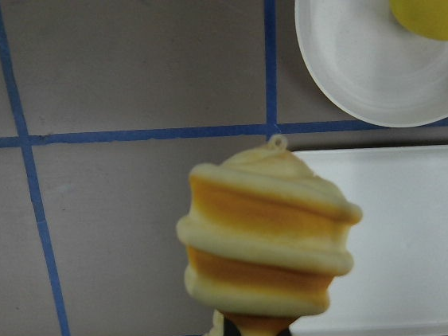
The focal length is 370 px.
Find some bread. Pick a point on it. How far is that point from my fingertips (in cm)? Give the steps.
Where the fingertips would meet: pixel (252, 324), depth ≈ 16.0 cm
Bread: pixel (267, 240), depth ≈ 11.6 cm
Ahead = object depth − fingertip depth = 11.6 − 16.0 = -4.4 cm
Right of the fingertips ≈ 0.2 cm
Down from the fingertips ≈ -4.2 cm
Total distance = √(ahead² + right² + down²) = √((-4.4)² + 0.2² + (-4.2)²) = 6.1 cm
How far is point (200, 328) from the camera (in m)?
0.428
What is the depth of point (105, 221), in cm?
38.4
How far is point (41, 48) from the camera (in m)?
0.331
